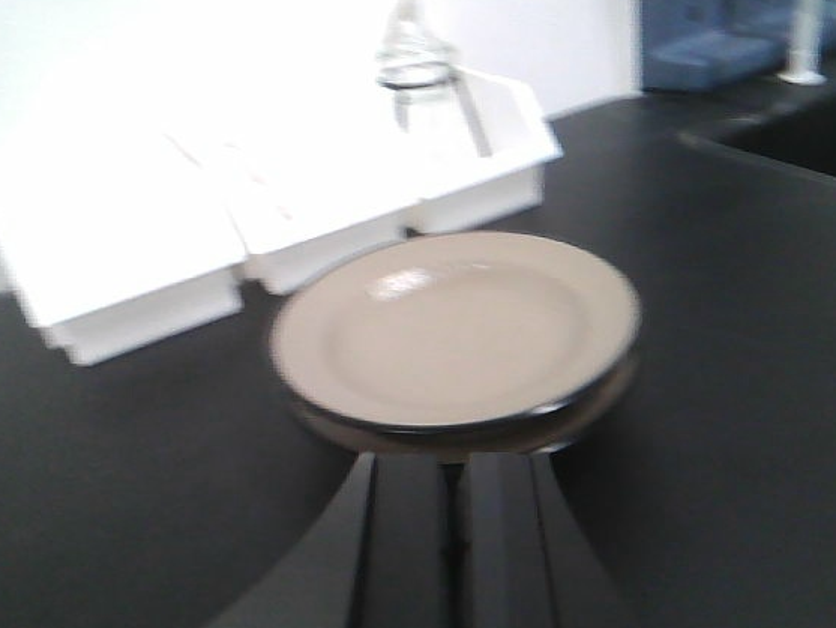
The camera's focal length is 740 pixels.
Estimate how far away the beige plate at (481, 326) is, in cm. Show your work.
Actual size ≈ 22.2 cm
Edge pixels: (272, 351), (638, 309)
Size in the image = √((638 - 272)² + (351 - 309)²) = 368 px
Depth = focal length × actual size / size in the image = 740 × 22.2 / 368 = 44.6 cm
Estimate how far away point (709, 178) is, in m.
0.776
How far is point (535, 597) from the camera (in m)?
0.085
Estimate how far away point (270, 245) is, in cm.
60.8
